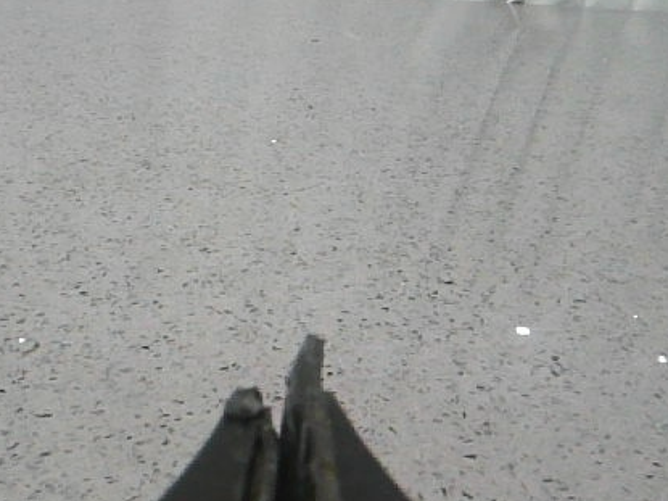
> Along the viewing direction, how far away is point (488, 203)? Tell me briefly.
Depth: 35.7 cm.
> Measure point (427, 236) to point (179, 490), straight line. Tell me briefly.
About 24.8 cm, straight-line.
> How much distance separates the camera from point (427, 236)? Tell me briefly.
It's roughly 32.3 cm from the lens.
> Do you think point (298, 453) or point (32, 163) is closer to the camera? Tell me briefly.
Point (298, 453), I think.
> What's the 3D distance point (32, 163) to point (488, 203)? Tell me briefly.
Approximately 20.3 cm.
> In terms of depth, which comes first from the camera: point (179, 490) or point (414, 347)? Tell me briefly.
point (179, 490)
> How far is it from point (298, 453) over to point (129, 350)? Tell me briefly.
approx 14.7 cm
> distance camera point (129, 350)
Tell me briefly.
Looks like 23.5 cm.
